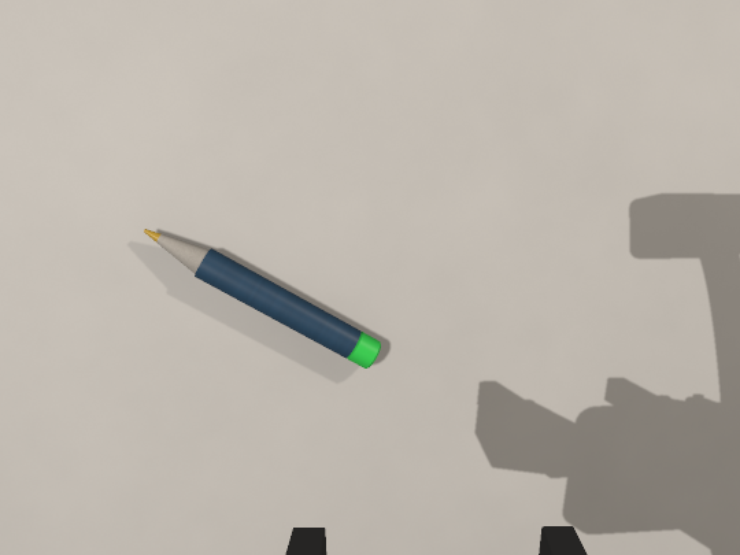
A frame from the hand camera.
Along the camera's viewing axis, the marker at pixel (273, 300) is 25 centimeters out.
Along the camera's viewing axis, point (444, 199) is 26 centimeters out.
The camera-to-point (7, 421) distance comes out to 26 centimeters.
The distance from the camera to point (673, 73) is 26 centimeters.
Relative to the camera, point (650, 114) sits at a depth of 27 centimeters.
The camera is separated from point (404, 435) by 28 centimeters.
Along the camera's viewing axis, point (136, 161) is 25 centimeters out.
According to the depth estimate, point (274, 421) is 27 centimeters from the camera.
